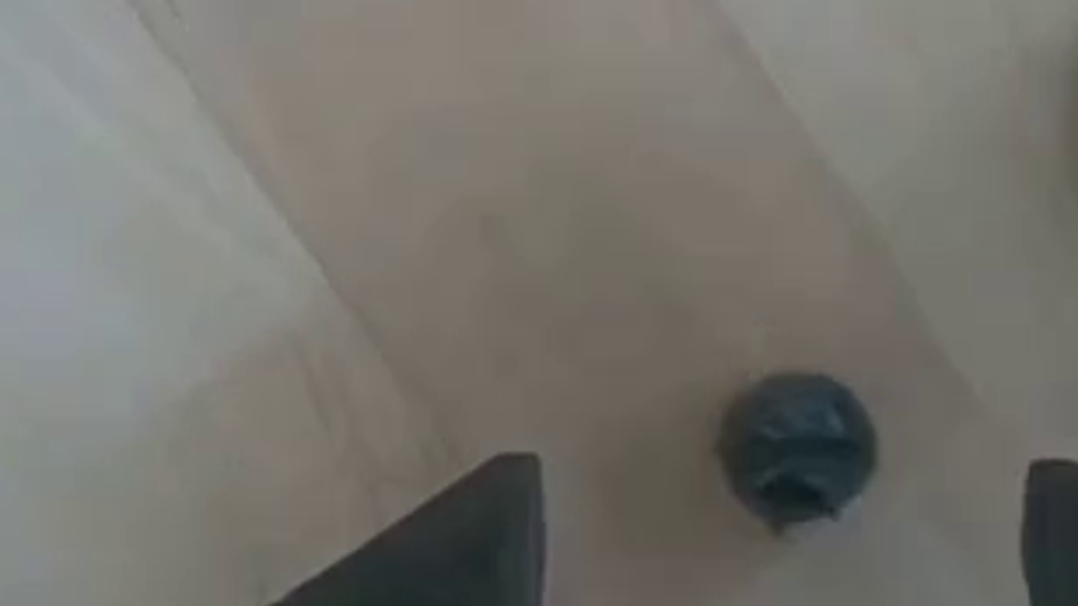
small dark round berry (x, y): column 803, row 443
